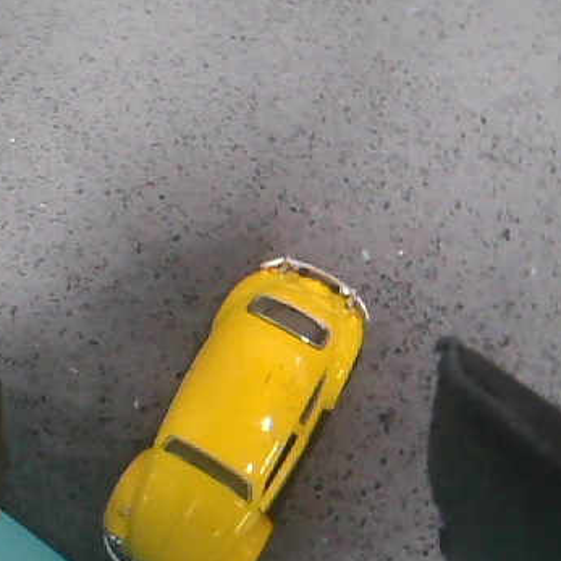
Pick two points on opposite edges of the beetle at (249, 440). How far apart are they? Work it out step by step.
Physical size ≈ 4.1 cm
Opposite edges: (174, 400), (296, 465)
Size in pixels = √((296 - 174)² + (465 - 400)²) = 138 px
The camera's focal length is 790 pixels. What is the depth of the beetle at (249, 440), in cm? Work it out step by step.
Distance = focal length × physical size / size in pixels = 790 × 4.1 / 138 = 23.5 cm
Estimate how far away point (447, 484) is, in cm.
11.2
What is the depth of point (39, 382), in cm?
27.7
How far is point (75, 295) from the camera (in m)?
0.286
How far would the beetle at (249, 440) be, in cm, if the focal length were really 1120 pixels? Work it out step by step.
Distance = focal length × physical size / size in pixels = 1120 × 4.1 / 138 = 33.3 cm
